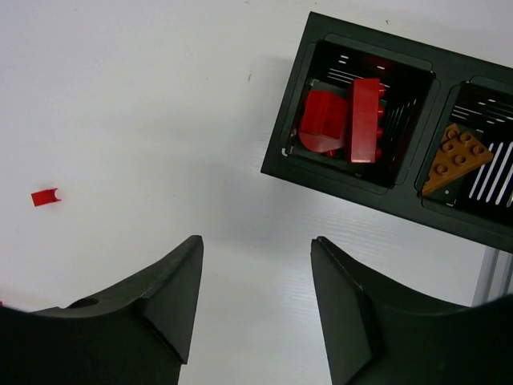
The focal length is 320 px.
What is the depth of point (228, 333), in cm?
37.1
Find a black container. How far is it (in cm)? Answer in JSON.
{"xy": [437, 87], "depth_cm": 19.2}
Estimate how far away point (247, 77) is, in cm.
33.1
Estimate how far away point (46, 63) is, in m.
0.354
